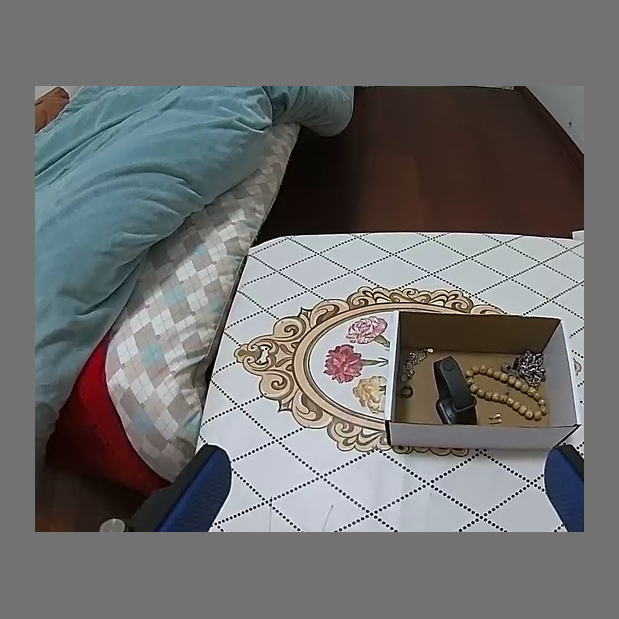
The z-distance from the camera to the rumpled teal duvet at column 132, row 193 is 47.1cm.
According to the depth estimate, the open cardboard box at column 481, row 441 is 31.9cm from the camera.
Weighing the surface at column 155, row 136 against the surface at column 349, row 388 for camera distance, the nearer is the surface at column 349, row 388.
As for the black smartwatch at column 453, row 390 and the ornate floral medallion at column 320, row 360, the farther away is the ornate floral medallion.
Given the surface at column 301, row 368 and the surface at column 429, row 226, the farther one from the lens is the surface at column 429, row 226.
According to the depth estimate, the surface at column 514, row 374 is 37.4cm from the camera.
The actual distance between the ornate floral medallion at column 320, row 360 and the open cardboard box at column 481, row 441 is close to 20.4cm.
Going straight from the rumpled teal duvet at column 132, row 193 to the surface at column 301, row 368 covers 33.1cm.
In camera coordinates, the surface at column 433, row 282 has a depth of 48.0cm.
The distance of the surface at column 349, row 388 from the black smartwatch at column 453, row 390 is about 12.2cm.
